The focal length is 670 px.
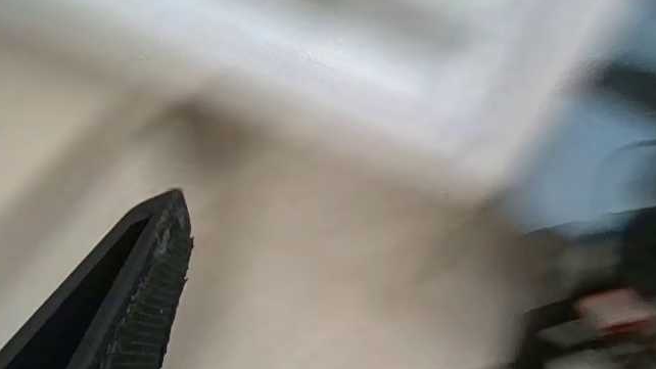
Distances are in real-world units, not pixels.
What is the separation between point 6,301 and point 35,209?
0.065 m

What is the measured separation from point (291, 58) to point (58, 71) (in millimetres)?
163

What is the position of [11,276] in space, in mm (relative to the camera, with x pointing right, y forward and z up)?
(-203, 445, -60)

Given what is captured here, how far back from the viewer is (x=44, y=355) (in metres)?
0.088

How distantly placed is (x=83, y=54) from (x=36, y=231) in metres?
0.129

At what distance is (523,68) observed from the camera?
0.413m

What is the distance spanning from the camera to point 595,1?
1.231ft

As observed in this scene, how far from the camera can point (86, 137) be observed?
0.461 m

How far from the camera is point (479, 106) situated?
43.7cm

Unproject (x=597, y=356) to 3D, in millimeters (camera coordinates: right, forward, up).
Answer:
(236, 554, -149)

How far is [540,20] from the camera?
1.285 ft

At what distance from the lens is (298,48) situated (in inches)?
17.45

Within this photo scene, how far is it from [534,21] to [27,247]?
1.149 feet

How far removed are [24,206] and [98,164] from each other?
0.300 feet

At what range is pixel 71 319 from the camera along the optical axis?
9.3 cm

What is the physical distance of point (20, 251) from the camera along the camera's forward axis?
1.449 feet

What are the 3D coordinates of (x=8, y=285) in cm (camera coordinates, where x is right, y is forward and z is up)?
(-20.5, 44.4, -6.6)

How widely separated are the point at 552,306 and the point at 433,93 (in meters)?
0.253
